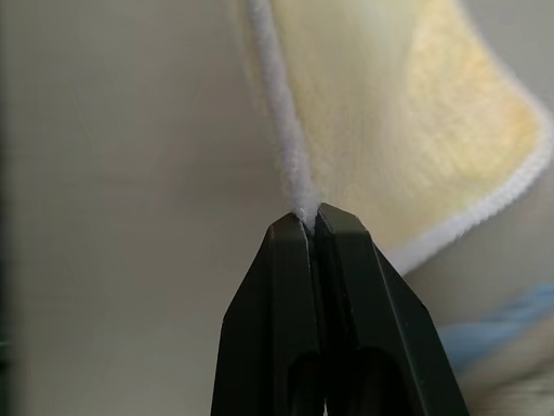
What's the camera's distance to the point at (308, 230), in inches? about 3.4 inches
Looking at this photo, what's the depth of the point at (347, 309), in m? about 0.064 metres
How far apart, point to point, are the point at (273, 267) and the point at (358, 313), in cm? about 1.6 centimetres
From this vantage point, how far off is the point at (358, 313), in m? about 0.063 metres
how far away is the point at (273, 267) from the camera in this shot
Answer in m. about 0.070 metres
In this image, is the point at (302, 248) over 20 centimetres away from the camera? nope
